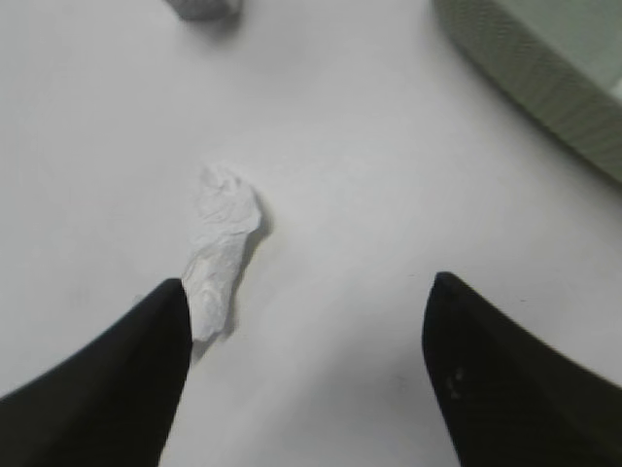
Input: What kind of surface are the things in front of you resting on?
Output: A plain, pale flat surface
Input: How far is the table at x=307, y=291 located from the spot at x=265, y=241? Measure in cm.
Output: Roughly 3.9 centimeters.
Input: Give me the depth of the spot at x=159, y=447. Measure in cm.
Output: It's 10.0 centimeters away.
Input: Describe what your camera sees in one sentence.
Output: Two dark gripper fingers point at a small crumpled piece of white, translucent material on a pale surface, with part of a grey-green box-like object at the top right and a small grey object at the top edge.
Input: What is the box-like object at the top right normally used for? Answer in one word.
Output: Storage
